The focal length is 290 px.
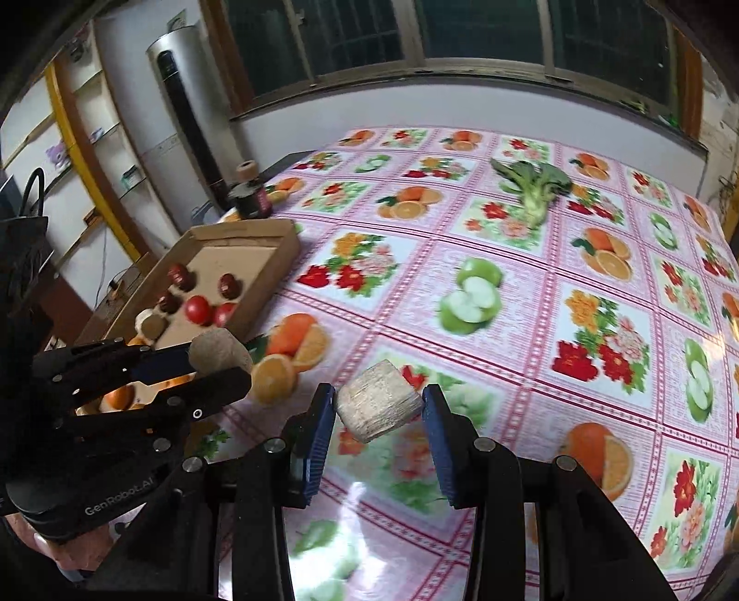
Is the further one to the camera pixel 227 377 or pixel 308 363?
pixel 308 363

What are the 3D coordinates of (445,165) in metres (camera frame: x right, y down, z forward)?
(0.111, -0.244, 0.400)

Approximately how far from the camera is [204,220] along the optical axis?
6.192ft

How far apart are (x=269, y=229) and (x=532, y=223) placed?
0.981 ft

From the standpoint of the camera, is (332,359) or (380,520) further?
(332,359)

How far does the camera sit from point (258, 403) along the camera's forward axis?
200 mm

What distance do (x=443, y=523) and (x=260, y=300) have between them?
23.8 centimetres

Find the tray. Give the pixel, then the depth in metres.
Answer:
[240, 245], 0.343 metres

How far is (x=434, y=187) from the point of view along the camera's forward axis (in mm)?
352

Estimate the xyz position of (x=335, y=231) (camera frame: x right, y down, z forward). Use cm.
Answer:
(-5.0, -10.4, 32.8)

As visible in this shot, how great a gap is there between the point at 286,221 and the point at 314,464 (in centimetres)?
27.2

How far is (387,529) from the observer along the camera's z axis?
133 mm

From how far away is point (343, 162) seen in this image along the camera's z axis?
1.564ft

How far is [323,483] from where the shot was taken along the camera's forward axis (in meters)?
0.156

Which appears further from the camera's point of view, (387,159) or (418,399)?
(387,159)

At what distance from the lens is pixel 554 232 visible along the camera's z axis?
0.260 meters

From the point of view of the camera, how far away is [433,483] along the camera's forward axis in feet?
0.480

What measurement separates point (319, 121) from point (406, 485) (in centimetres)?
174.9
